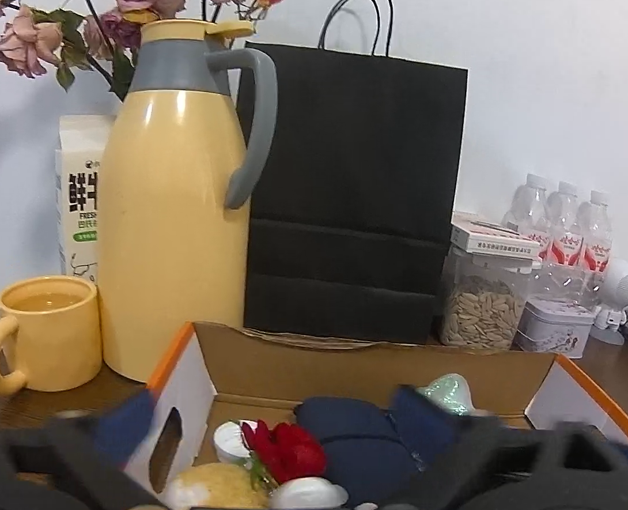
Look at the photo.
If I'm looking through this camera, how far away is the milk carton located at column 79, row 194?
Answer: About 38.6 cm.
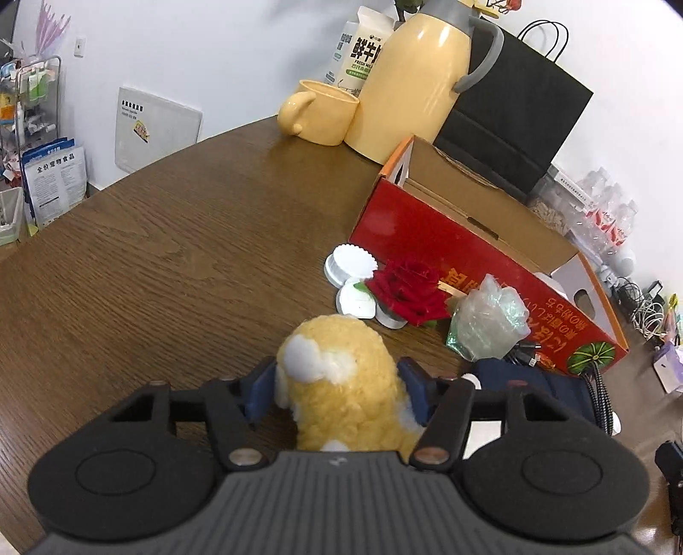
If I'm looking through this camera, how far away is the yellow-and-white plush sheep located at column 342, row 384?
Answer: About 11.7 cm.
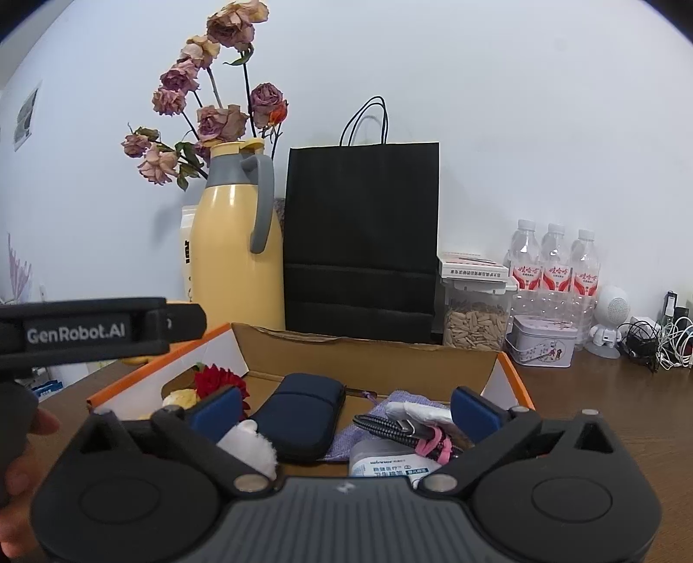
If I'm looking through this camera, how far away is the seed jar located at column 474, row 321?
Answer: About 45.5 cm.
